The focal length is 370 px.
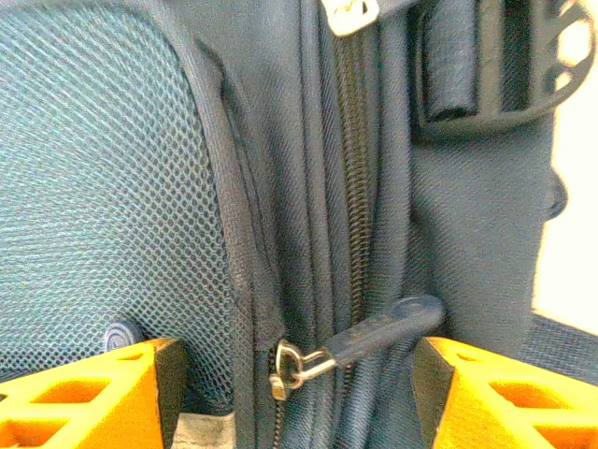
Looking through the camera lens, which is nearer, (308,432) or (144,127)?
(144,127)

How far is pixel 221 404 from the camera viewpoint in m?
0.09

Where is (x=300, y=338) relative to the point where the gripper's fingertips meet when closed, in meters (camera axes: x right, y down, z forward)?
(-0.001, -0.005, 0.003)

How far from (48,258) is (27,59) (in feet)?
0.15

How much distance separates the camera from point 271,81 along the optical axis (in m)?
0.09

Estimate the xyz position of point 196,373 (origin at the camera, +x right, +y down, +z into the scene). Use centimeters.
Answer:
(-2.5, 3.6, 8.8)

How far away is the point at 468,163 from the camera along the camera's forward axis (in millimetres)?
94

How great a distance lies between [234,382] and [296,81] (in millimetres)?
71

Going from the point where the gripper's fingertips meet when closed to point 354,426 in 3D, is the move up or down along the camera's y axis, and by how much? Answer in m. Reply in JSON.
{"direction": "down", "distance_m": 0.024}

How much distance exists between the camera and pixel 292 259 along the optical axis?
93mm

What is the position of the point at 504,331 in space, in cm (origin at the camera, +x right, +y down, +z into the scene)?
(5.2, 2.8, 9.3)

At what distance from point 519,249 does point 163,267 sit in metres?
0.09

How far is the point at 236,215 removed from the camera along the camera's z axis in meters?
0.08

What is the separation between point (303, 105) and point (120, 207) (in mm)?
49

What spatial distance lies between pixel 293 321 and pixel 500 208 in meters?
0.06

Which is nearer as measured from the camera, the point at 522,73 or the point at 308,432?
the point at 522,73

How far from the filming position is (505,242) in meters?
0.09

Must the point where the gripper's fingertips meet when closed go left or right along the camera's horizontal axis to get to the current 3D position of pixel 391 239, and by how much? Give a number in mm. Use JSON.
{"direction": "right", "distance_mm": 23}

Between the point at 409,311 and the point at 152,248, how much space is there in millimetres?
65

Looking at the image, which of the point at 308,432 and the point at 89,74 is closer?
the point at 89,74

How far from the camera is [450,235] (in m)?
0.09

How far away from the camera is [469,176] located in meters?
0.09

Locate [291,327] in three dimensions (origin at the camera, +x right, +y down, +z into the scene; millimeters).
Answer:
(-3, 28, 97)

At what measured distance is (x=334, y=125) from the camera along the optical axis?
0.295 ft

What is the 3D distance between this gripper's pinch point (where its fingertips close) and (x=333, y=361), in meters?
0.009
